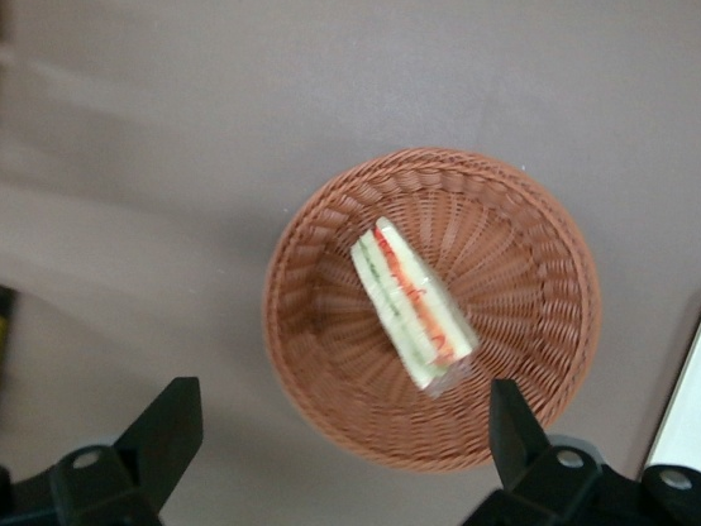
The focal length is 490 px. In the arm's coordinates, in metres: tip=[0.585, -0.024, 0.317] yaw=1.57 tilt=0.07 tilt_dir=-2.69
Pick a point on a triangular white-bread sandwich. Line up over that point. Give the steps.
Triangular white-bread sandwich: pixel (430, 335)
Where the gripper would land: (379, 259)
Gap right in the image ≈ 0.040 m
Gap up in the image ≈ -0.049 m
Image right, in the arm's axes = (cos(yaw), sin(yaw)) = (cos(1.57), sin(1.57)) = (0.001, 1.000)
Image up, in the arm's axes = (-sin(yaw), cos(yaw)) = (-1.000, 0.001)
Move = gap right · image right + gap up · image up = 0.040 · (0.001, 1.000) + (-0.049) · (-1.000, 0.001) = (0.049, 0.040) m
Goal = tip + move = (0.585, -0.024) + (0.049, 0.040) = (0.634, 0.016) m
Length of the move = √(0.049² + 0.040²) = 0.063 m
Lined up already (within 0.02 m)? 0.063 ≥ 0.02, so no
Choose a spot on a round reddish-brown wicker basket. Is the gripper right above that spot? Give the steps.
Round reddish-brown wicker basket: pixel (501, 242)
Where the gripper would land: (379, 259)
Gap right in the image ≈ 0.112 m
Gap up in the image ≈ 0.008 m
Image right, in the arm's axes = (cos(yaw), sin(yaw)) = (cos(1.57), sin(1.57)) = (0.001, 1.000)
Image up, in the arm's axes = (-sin(yaw), cos(yaw)) = (-1.000, 0.001)
Move = gap right · image right + gap up · image up = 0.112 · (0.001, 1.000) + 0.008 · (-1.000, 0.001) = (-0.008, 0.112) m
Goal = tip + move = (0.585, -0.024) + (-0.008, 0.112) = (0.577, 0.088) m
Length of the move = √((-0.008)² + 0.112²) = 0.112 m
Lined up (within 0.02 m)? 0.112 ≥ 0.02, so no
